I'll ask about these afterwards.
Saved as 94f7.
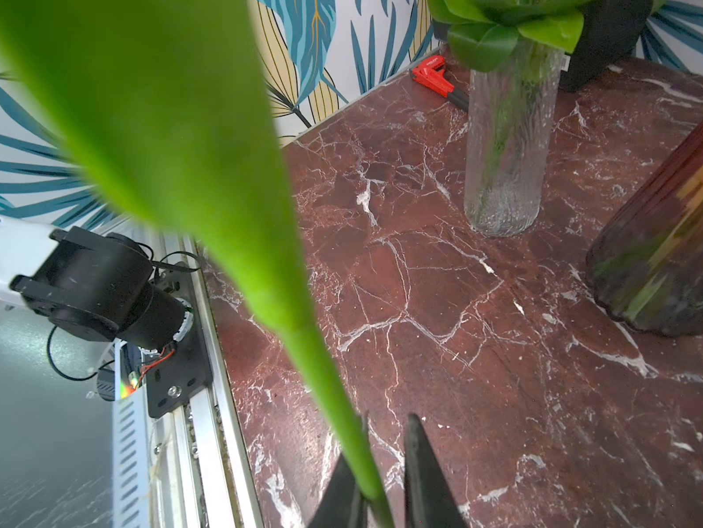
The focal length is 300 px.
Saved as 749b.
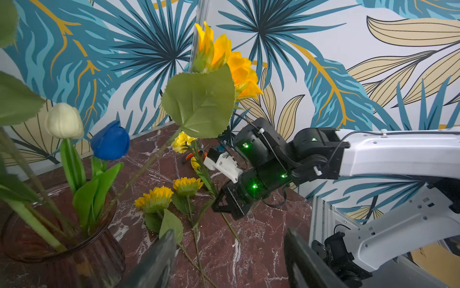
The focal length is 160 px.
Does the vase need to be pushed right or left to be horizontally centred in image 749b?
right
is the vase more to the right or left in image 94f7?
right
